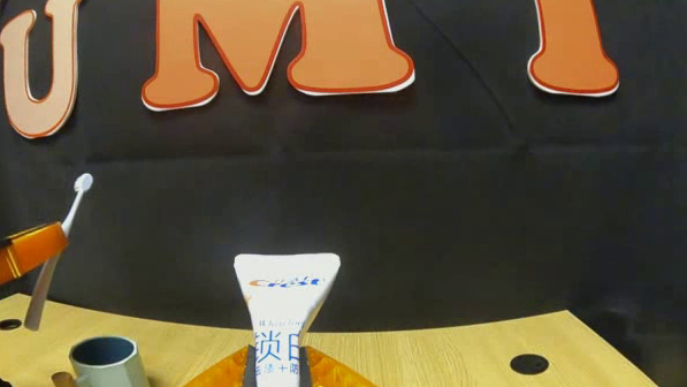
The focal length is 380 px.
Looking at this photo, would you say the grey-blue cup at (111, 377) is nearer to the camera than the black cloth wall at (452, 203)?
Options: Yes | No
Yes
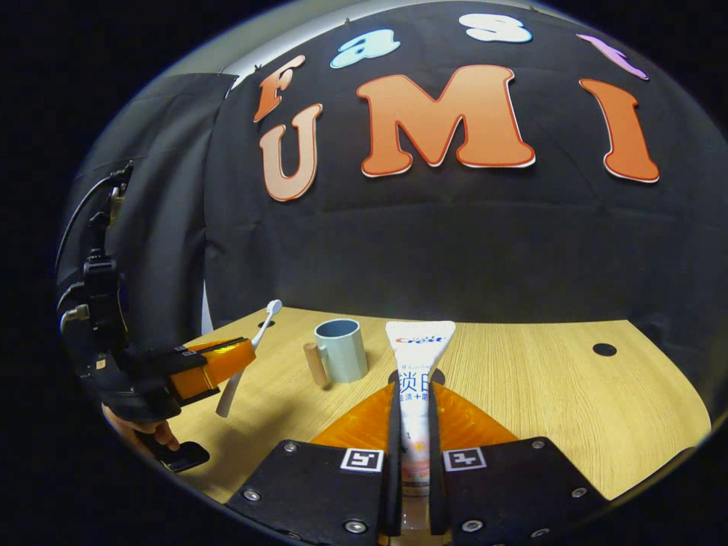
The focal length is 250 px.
Looking at this photo, would you say the toothpaste at (417, 372) is nearer to the camera than the cup at (340, 349)?
Options: Yes | No
Yes
